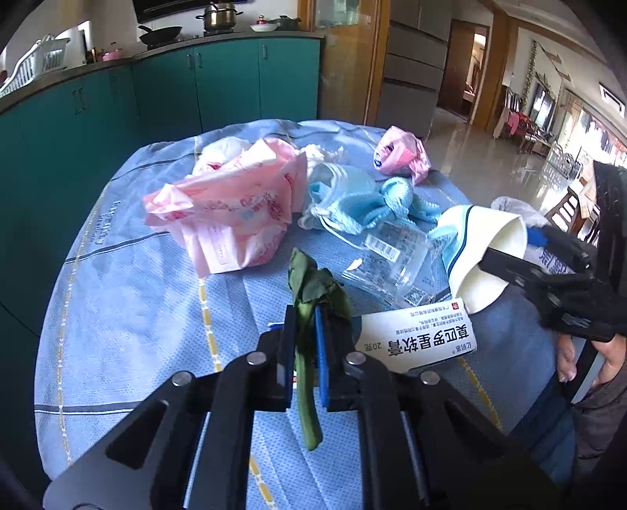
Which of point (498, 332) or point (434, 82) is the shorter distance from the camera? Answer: point (498, 332)
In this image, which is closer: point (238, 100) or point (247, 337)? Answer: point (247, 337)
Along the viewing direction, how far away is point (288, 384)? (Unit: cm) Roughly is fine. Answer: 7
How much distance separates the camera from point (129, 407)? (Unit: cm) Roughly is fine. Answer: 10
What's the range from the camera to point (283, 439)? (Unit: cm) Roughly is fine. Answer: 11
